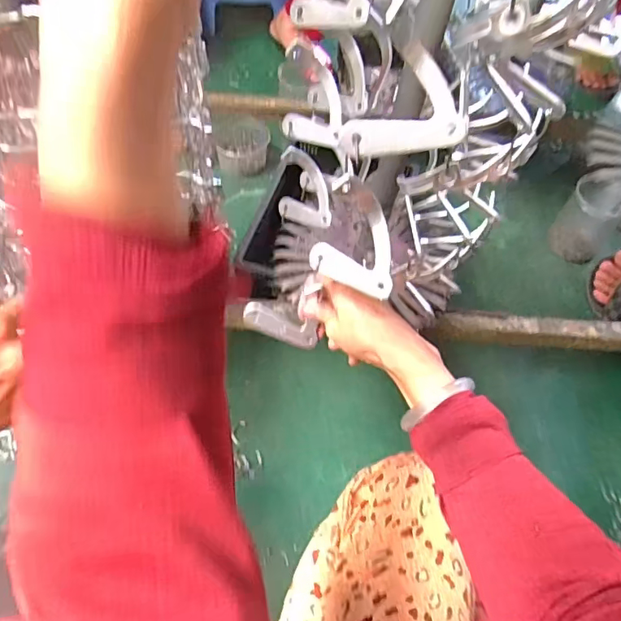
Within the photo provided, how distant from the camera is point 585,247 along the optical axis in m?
1.019

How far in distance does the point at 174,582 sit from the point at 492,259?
35.39 inches

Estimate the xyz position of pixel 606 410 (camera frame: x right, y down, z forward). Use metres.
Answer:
(0.464, 0.156, 0.813)

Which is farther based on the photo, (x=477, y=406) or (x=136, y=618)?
(x=477, y=406)

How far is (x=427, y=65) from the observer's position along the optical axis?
30.0 cm

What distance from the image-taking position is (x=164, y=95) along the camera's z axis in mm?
155

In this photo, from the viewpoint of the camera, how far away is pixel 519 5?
282mm

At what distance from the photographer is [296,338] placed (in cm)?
49.8

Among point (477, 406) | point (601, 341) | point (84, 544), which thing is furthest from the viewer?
point (601, 341)

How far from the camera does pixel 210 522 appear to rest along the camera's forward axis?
190 millimetres

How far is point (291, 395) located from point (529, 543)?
20.20 inches

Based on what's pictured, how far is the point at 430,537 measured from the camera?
46.1 cm

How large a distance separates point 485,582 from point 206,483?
245mm

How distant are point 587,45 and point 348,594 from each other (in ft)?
2.826

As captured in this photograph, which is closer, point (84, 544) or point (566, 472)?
point (84, 544)

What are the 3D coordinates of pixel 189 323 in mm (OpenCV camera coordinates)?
(-41, 4, 177)

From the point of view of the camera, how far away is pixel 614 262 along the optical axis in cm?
90.4

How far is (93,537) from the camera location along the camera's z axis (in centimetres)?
17.4

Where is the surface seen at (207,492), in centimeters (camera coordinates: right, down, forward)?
(-3.7, 6.6, 18.7)

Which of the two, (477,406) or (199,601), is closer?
(199,601)

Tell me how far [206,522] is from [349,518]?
1.128ft

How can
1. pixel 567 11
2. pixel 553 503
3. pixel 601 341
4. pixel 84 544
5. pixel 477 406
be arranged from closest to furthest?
pixel 84 544 < pixel 567 11 < pixel 553 503 < pixel 477 406 < pixel 601 341

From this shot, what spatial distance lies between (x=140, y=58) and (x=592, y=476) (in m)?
0.837
